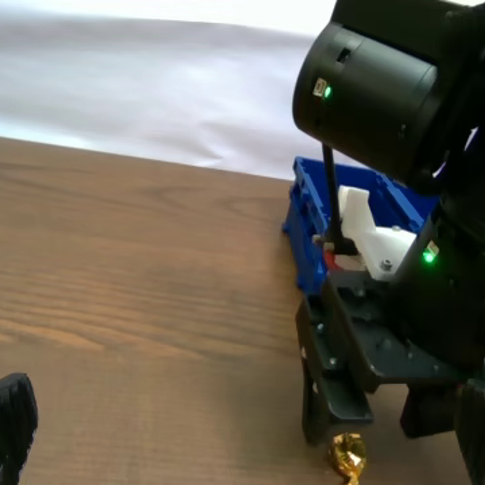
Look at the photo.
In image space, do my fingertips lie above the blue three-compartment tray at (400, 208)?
No
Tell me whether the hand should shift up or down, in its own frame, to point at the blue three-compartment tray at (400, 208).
Down
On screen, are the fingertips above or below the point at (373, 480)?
Above
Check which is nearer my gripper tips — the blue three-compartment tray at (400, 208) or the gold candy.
The gold candy
